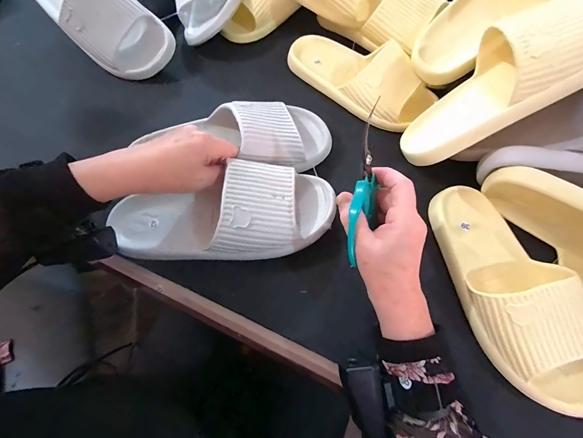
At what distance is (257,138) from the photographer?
1.076 feet

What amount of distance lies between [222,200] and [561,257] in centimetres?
40.7

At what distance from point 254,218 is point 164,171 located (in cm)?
10.1

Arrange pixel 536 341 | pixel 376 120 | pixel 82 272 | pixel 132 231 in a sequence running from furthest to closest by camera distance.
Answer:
pixel 82 272, pixel 376 120, pixel 132 231, pixel 536 341

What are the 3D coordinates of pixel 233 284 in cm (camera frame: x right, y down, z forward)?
(-7.1, 7.9, 33.5)

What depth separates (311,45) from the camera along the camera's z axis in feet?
1.49

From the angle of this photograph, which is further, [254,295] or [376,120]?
[376,120]

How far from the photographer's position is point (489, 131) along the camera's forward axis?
0.31 m

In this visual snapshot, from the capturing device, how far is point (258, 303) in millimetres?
328

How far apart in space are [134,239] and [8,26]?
0.58 m

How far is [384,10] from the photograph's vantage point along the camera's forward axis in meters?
0.40

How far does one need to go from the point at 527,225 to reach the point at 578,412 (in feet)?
0.66

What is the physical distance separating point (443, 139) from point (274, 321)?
0.30 metres

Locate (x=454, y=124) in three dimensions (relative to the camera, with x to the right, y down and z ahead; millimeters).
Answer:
(202, -117, 340)

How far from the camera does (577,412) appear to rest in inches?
10.34

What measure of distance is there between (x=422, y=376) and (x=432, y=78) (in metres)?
0.37

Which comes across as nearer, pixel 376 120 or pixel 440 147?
pixel 440 147

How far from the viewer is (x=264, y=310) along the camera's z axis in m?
0.32

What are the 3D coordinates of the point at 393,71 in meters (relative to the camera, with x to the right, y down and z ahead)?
(0.144, -0.208, 0.387)

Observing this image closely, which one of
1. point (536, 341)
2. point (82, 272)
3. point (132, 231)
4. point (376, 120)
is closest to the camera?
point (536, 341)

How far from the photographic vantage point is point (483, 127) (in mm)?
313

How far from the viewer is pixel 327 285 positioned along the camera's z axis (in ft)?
1.06

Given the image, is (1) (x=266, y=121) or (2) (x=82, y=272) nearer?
(1) (x=266, y=121)
